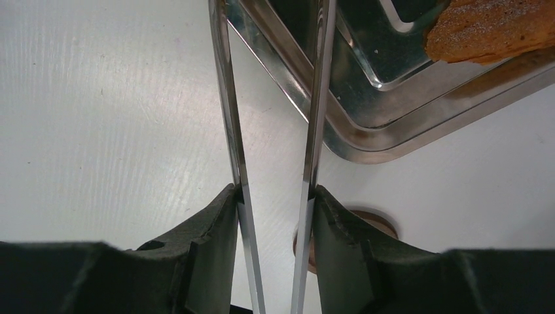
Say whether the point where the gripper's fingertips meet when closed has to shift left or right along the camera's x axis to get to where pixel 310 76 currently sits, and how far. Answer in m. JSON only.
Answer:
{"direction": "right", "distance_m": 0.019}

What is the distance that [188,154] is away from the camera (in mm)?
197

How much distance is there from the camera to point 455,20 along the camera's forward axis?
0.132 m

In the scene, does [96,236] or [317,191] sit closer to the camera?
[317,191]

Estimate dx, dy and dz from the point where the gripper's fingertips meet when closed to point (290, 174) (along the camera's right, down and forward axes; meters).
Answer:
(0.010, -0.004, 0.054)

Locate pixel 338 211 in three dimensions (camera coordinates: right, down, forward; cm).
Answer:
(2.1, 2.0, 10.3)

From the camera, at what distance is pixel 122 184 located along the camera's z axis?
21.6 cm

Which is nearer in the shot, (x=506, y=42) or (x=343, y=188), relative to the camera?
(x=506, y=42)

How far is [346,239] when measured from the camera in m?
0.078

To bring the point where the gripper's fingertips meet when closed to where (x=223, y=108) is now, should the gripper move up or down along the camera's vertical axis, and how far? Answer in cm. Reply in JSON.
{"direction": "up", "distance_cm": 4.7}

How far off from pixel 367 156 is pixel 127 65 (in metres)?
0.154

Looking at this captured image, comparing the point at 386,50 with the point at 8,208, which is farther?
the point at 8,208

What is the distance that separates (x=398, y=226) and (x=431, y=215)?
0.027 meters

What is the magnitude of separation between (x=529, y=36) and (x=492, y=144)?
0.257 ft

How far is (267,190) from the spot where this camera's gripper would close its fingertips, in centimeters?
6.6

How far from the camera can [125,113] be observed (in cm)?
17.9

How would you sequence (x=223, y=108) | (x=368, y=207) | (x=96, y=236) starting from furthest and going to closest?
(x=96, y=236) → (x=368, y=207) → (x=223, y=108)

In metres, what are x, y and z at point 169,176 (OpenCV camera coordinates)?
(-0.082, 0.014, 0.210)

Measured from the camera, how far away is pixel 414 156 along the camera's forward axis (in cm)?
19.0

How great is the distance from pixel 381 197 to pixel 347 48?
0.117m

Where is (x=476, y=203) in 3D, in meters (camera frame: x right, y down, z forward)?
(0.151, 0.036, 0.214)

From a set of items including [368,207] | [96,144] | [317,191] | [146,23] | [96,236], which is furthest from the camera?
[96,236]

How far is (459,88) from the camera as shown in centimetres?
16.1

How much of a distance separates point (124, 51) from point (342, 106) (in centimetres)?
12.9

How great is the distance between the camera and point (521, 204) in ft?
0.699

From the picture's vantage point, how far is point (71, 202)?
23.1cm

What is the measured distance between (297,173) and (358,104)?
65 millimetres
